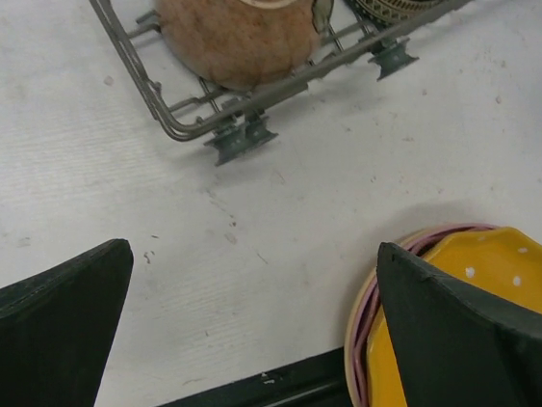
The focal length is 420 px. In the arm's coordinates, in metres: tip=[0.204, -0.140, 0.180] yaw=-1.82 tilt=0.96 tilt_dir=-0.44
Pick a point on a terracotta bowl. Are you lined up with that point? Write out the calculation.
Terracotta bowl: pixel (245, 13)
Spot straight below the gripper: (203, 234)
Gap right in the image ≈ 0.014 m
Gap up in the image ≈ 0.133 m
Image right, in the arm's axes = (cos(yaw), sin(yaw)) = (cos(-1.82), sin(-1.82)) = (-0.247, -0.969)
Image up, in the arm's axes = (-sin(yaw), cos(yaw)) = (0.969, -0.247)
Move = gap right · image right + gap up · image up = 0.014 · (-0.247, -0.969) + 0.133 · (0.969, -0.247) = (0.125, -0.046) m
Target = tip + move = (0.204, -0.140) + (0.125, -0.046) = (0.329, -0.186) m
Length of the move = √(0.125² + (-0.046)²) = 0.133 m
Lined up (within 0.02 m)? 0.133 ≥ 0.02, so no
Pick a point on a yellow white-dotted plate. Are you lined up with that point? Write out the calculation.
Yellow white-dotted plate: pixel (495, 258)
Spot straight below the gripper: (203, 234)
Gap right in the image ≈ 0.214 m
Gap up in the image ≈ -0.016 m
Image right, in the arm's axes = (cos(yaw), sin(yaw)) = (cos(-1.82), sin(-1.82)) = (-0.247, -0.969)
Image up, in the arm's axes = (-sin(yaw), cos(yaw)) = (0.969, -0.247)
Move = gap right · image right + gap up · image up = 0.214 · (-0.247, -0.969) + (-0.016) · (0.969, -0.247) = (-0.068, -0.203) m
Target = tip + move = (0.204, -0.140) + (-0.068, -0.203) = (0.136, -0.343) m
Length of the move = √((-0.068)² + (-0.203)²) = 0.214 m
Lined up (within 0.02 m)? 0.214 ≥ 0.02, so no
